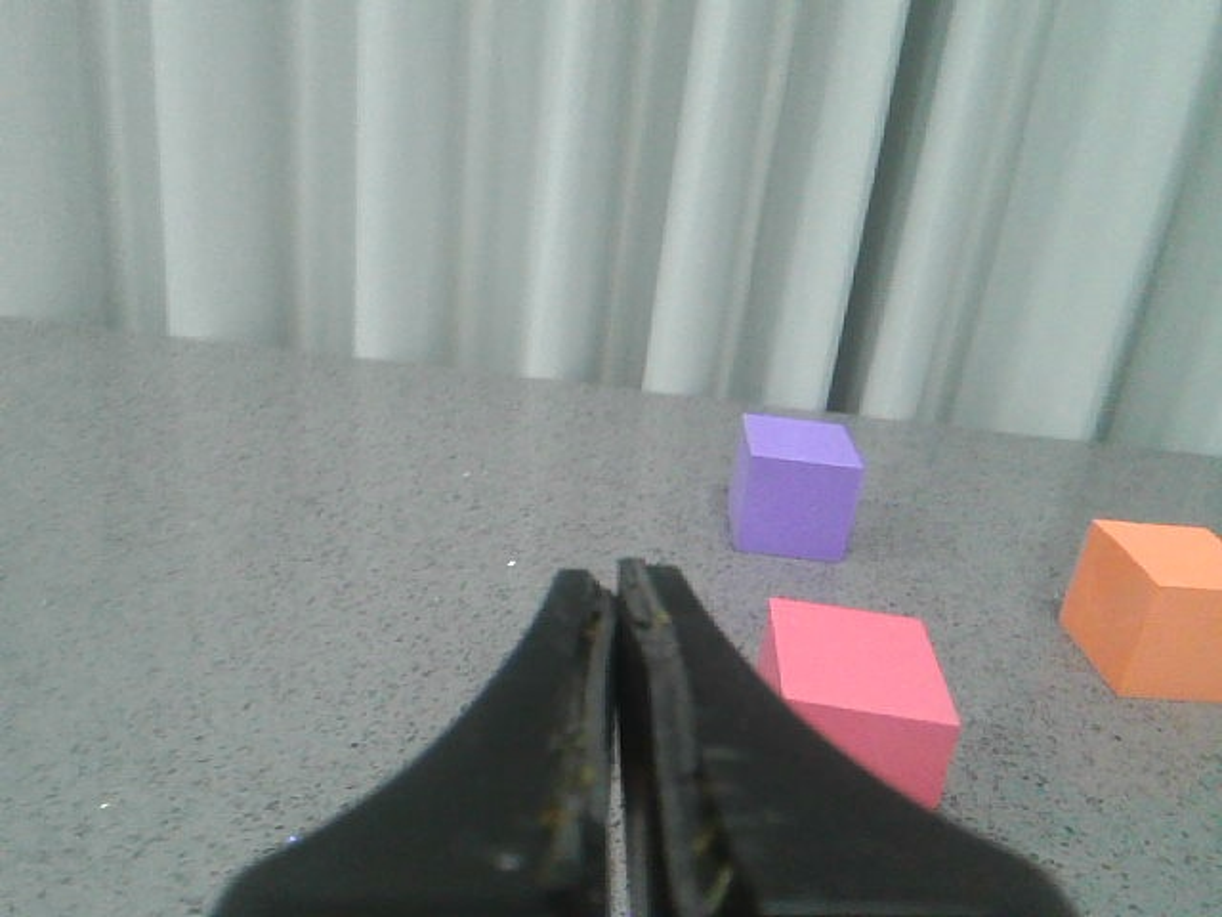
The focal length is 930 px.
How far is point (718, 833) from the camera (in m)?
0.065
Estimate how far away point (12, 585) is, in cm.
42.3
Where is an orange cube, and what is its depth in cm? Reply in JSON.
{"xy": [1142, 600], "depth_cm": 42.3}
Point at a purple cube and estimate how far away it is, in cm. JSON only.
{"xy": [799, 469], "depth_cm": 49.8}
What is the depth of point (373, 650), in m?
0.407
